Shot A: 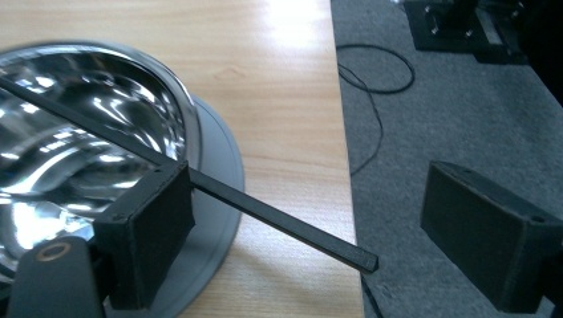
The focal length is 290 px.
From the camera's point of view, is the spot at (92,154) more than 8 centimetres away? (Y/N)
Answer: Y
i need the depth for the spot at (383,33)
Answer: The depth is 118.7 centimetres.
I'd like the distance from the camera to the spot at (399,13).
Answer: Around 125.0 centimetres.
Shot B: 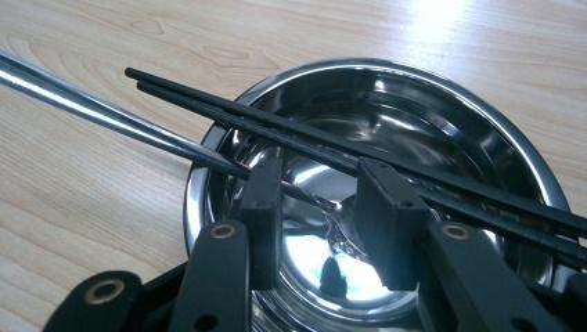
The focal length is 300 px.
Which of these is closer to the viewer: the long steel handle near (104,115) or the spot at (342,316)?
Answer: The closer one is the long steel handle near (104,115).
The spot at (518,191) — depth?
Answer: Around 11.8 centimetres.
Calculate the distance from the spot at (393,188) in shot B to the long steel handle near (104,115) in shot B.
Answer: The distance is about 9.3 centimetres.
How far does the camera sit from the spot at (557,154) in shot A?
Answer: Its depth is about 93.2 centimetres.
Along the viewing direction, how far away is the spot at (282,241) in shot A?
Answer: It's 15.0 centimetres away.
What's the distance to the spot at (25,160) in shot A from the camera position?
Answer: Depth: 15.2 centimetres.
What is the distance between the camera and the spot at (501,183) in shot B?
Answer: Depth: 12.5 centimetres.
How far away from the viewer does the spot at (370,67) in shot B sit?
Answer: Looks like 14.3 centimetres.
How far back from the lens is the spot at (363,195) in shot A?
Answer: 84.8 centimetres.
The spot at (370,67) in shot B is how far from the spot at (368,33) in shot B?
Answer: That's roughly 10.8 centimetres.
